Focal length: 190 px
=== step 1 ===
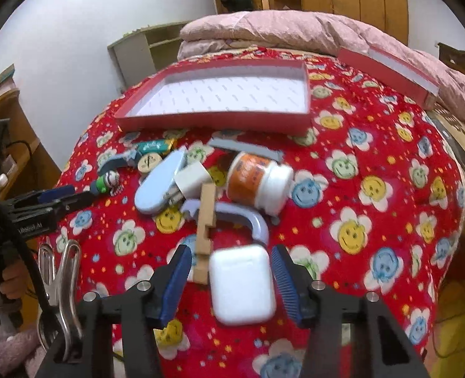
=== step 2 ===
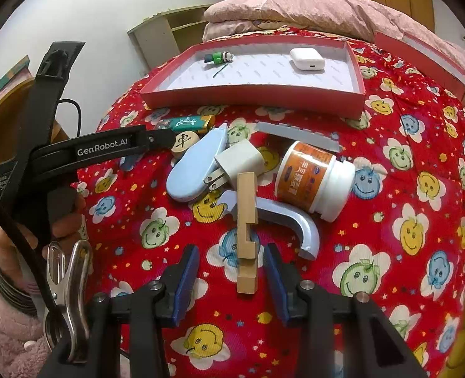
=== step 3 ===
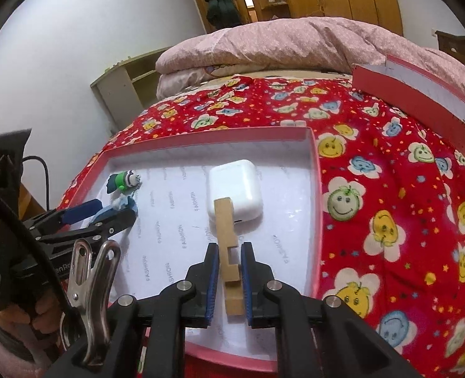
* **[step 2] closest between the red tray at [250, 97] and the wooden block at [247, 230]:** The wooden block
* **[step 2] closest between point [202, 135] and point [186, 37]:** Point [202, 135]
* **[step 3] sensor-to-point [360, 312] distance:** 83 mm
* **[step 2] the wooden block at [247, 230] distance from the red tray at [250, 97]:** 137 mm
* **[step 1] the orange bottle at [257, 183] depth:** 133 mm
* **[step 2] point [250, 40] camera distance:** 259 mm
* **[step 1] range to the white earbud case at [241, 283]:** 110 mm
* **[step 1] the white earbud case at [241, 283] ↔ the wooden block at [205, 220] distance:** 53 mm
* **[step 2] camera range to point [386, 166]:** 123 mm
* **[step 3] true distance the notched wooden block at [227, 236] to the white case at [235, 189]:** 40 mm
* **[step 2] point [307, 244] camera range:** 101 mm
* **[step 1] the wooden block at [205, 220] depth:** 140 mm
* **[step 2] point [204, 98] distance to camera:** 203 mm
